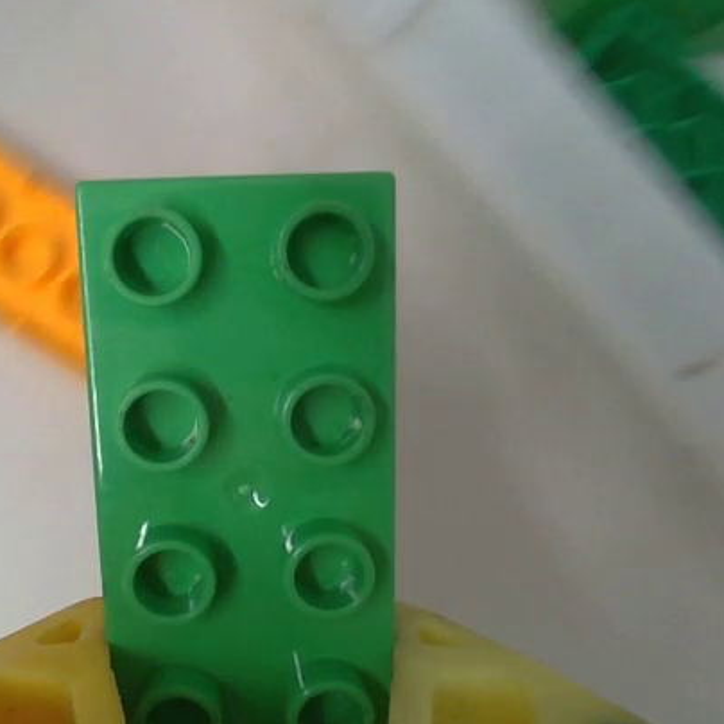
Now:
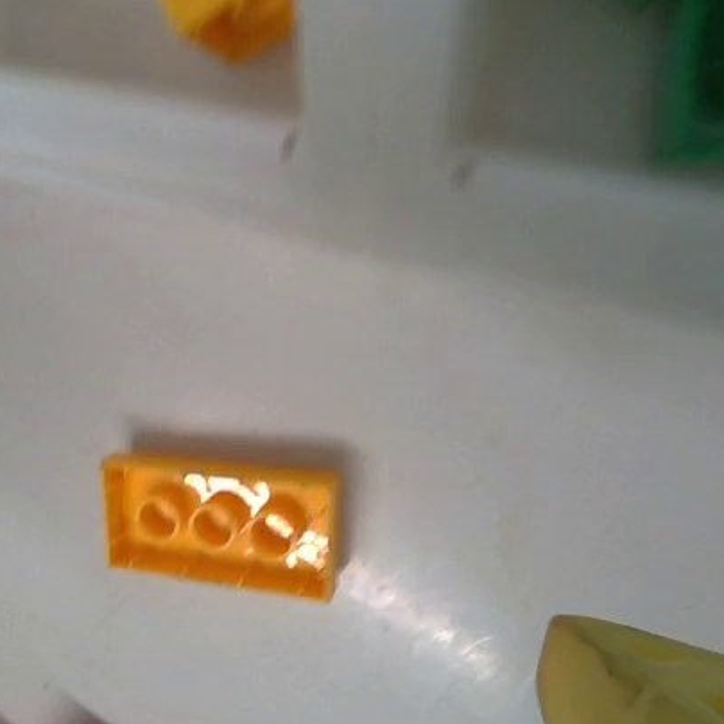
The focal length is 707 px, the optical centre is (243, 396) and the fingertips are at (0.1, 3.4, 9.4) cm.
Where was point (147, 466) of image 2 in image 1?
out of view
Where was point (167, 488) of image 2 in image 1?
out of view
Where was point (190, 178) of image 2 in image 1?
out of view
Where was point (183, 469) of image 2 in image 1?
[25, 183]
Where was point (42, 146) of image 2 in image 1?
out of view
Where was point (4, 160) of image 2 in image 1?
out of view
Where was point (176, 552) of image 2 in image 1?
out of view
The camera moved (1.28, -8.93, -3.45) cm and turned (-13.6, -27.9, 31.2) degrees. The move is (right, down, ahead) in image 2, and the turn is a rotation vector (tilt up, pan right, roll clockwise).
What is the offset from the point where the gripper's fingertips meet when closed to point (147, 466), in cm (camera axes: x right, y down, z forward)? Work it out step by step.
Same point in image 1: out of view, so can't triangulate
Depth ≈ 18.7 cm
Right of the camera = (x - centre x) * depth / focal length = (147 - 243) * 18.7 / 707 = -2.5 cm
Down from the camera = (y - centre y) * depth / focal length = (466 - 396) * 18.7 / 707 = 1.9 cm
Offset = (right, down, depth) - fingertips = (-2.5, 1.9, 18.7) - (0.1, 3.4, 9.4) = (-2.6, -1.5, 9.3) cm
Is that point where the fingertips would close? no
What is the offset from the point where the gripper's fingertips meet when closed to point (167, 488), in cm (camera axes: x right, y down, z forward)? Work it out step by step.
Same point in image 1: out of view, so can't triangulate
Depth ≈ 18.9 cm
Right of the camera = (x - centre x) * depth / focal length = (167 - 243) * 18.9 / 707 = -2.0 cm
Down from the camera = (y - centre y) * depth / focal length = (488 - 396) * 18.9 / 707 = 2.5 cm
Offset = (right, down, depth) - fingertips = (-2.0, 2.5, 18.9) - (0.1, 3.4, 9.4) = (-2.1, -0.9, 9.5) cm
Is that point where the fingertips would close? no
